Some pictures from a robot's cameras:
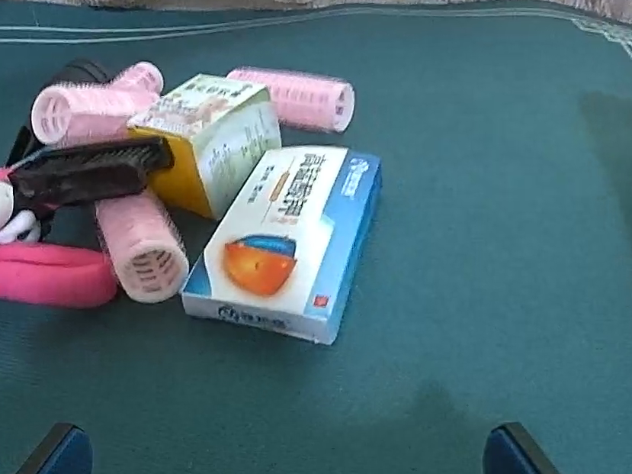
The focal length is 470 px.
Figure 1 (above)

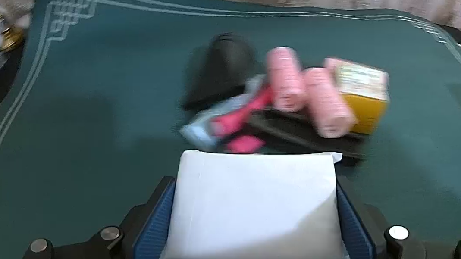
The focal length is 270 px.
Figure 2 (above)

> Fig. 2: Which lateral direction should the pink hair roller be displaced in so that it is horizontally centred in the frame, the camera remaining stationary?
left
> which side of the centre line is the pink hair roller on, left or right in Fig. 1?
left
